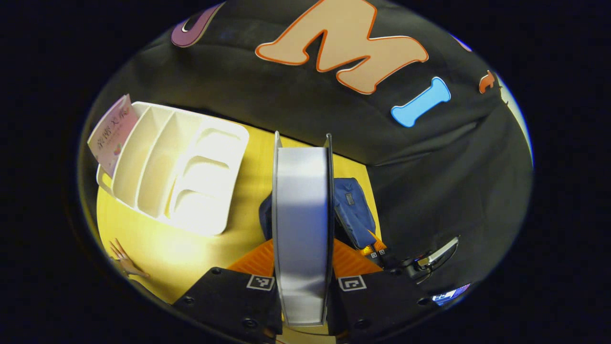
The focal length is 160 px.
What's the distance to the book located at (302, 229) from the camera position in millimeters? No need to be exact. Number only.

94

Check: the spot at (432, 205) nearer than 300 millimeters to camera? True or false?

false

What's the distance to the spot at (424, 100) from the camera position in millimeters? No need to be exact. Number only.

345

